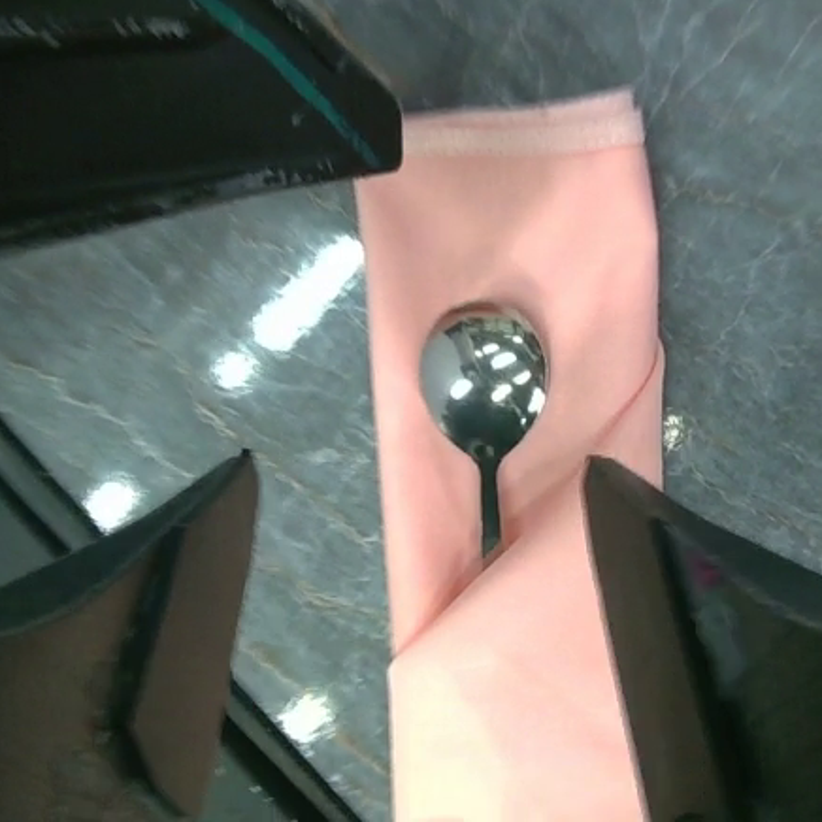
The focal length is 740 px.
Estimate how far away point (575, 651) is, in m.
0.21
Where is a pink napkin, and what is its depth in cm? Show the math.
Position in the image: (519, 208)
Endpoints: (381, 471), (660, 454)
Size in pixels = √((660 − 381)² + (471 − 454)²) = 280 px
Real size ≈ 8.2 cm
Distance = focal length × real size / size in pixels = 740 × 8.2 / 280 = 21.7 cm
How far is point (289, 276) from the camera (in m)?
0.24
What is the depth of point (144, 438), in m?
0.26
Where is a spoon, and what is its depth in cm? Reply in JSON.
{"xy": [481, 359], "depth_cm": 20.1}
